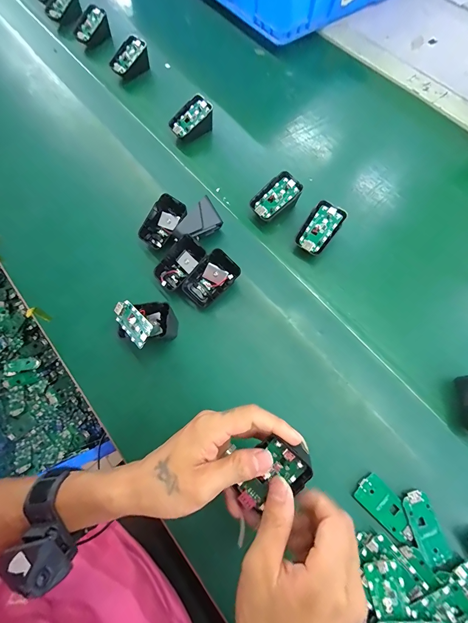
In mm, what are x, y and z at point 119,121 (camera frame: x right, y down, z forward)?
(-178, -295, 467)

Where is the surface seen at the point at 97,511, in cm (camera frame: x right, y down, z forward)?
(-11.1, 16.3, 24.6)

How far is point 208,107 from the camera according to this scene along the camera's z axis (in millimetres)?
470

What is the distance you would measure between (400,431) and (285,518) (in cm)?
18.6

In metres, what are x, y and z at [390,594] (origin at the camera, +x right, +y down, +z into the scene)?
(0.144, 0.260, 0.276)

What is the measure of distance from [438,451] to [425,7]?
86.3 centimetres

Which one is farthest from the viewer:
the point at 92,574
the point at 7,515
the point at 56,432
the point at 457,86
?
the point at 56,432

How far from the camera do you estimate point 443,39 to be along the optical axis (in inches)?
23.07

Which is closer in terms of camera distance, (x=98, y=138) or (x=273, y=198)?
(x=273, y=198)

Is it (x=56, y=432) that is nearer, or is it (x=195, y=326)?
(x=195, y=326)

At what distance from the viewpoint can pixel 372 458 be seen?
321mm

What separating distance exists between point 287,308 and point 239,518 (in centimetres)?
22.8

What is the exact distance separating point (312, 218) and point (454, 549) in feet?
1.28

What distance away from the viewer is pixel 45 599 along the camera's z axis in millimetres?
331

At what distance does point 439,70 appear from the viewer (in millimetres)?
550

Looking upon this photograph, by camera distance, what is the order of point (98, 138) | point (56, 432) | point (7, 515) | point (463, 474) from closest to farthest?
point (7, 515) → point (463, 474) → point (98, 138) → point (56, 432)

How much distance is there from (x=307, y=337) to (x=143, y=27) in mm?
913

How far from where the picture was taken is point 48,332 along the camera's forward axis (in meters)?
0.38

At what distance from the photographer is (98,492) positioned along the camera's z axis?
24.4 centimetres

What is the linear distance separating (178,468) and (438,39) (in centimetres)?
86.4

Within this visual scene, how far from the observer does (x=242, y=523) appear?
253 millimetres

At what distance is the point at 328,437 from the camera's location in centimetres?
33.2

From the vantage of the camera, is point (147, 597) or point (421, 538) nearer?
point (421, 538)
